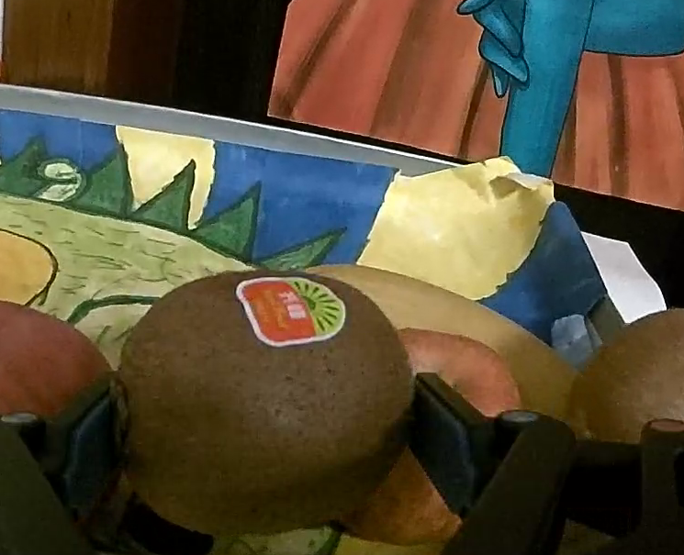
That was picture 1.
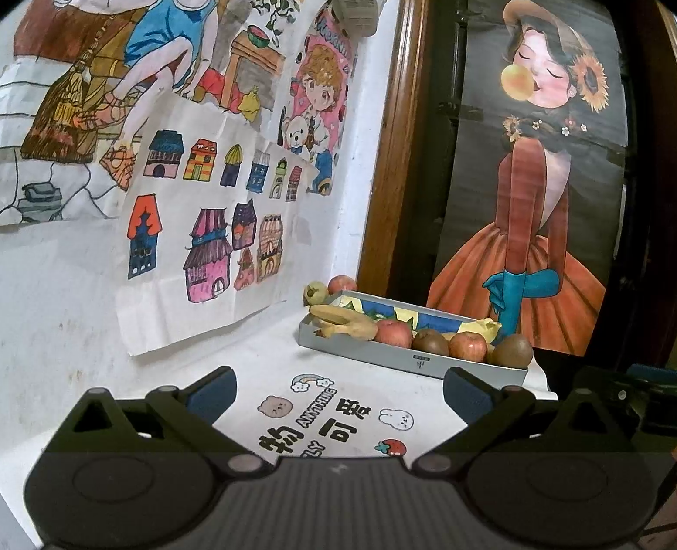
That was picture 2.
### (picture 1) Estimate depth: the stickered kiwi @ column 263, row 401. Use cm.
12.0

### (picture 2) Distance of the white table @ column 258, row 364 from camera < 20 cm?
nope

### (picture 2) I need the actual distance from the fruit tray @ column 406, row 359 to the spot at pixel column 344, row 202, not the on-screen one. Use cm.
46.5

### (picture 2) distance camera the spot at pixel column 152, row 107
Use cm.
23.6

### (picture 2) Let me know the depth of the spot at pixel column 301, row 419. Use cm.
30.6

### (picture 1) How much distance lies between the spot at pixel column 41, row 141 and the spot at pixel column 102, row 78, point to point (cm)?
10.5

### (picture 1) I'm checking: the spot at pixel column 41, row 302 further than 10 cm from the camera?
yep

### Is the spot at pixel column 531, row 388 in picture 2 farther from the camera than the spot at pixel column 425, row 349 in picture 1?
yep

